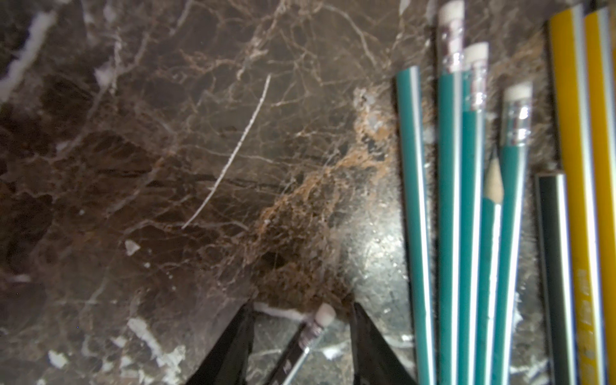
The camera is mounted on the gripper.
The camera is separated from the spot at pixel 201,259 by 9.4 centimeters.
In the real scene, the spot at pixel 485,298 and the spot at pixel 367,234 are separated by 5.5 centimeters, point to point.
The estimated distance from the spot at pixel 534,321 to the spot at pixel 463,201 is 7.0 centimeters.
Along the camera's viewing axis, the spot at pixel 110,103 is 8.2 centimeters out.
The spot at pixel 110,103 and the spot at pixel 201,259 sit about 6.7 centimeters from each other.
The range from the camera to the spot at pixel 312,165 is 8.5 centimeters.
